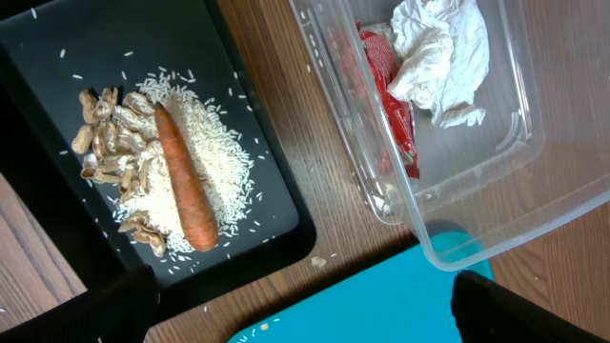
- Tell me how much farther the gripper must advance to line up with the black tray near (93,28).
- 188 mm
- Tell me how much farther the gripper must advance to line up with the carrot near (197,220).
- 140 mm
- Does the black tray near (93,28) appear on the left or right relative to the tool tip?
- left
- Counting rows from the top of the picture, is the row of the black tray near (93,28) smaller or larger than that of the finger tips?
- smaller
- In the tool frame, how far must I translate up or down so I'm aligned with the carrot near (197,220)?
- down: 75 mm
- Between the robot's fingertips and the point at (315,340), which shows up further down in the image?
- the point at (315,340)
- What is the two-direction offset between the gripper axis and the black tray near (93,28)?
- left: 163 mm; up: 69 mm
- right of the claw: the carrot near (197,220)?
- nope
